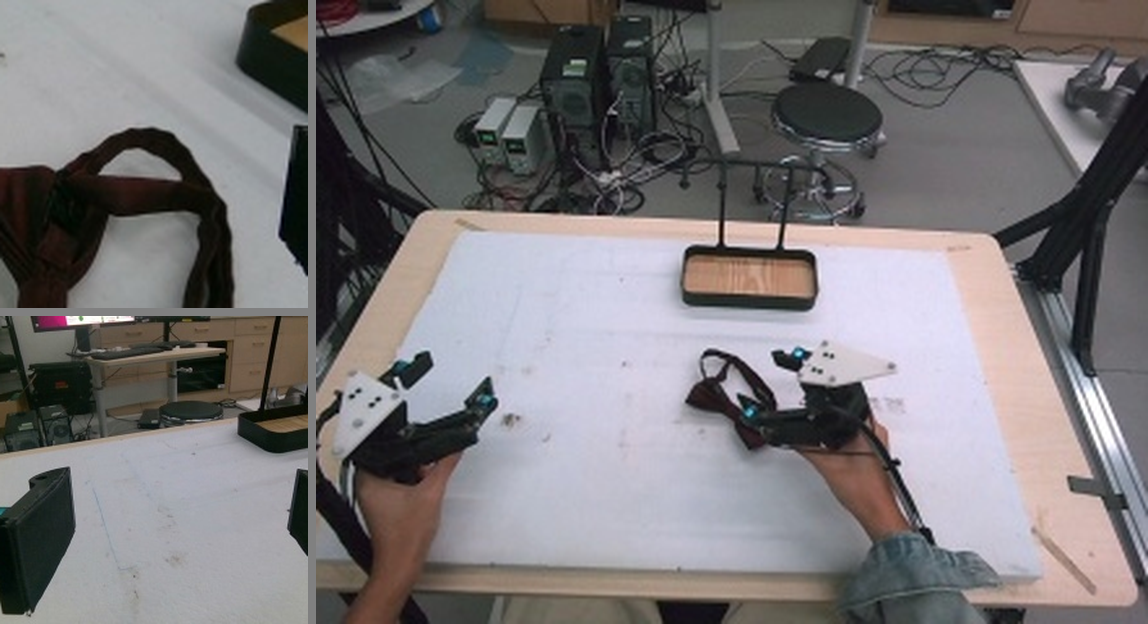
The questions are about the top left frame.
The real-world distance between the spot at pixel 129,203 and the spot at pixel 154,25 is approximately 0.163 m.
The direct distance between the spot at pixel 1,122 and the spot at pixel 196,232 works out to 0.103 m.
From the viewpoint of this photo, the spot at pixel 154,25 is 0.337 m away.
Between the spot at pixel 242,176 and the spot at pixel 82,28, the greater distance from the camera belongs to the spot at pixel 82,28.
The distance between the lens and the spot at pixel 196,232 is 0.218 m.
